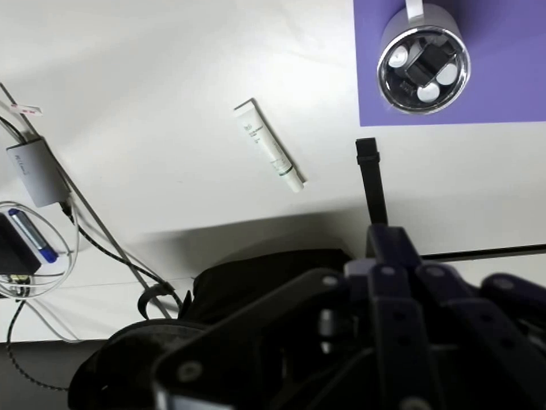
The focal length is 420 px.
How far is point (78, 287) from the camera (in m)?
0.88
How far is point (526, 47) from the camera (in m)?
0.46
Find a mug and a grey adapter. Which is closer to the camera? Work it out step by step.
Mug: at (423, 71), depth ≈ 39.4 cm
Grey adapter: at (38, 171), depth ≈ 65.1 cm
Comparison: 39.4 < 65.1
Closer to the camera: mug
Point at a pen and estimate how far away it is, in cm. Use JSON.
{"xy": [32, 234], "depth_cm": 76.6}
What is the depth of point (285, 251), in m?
0.71
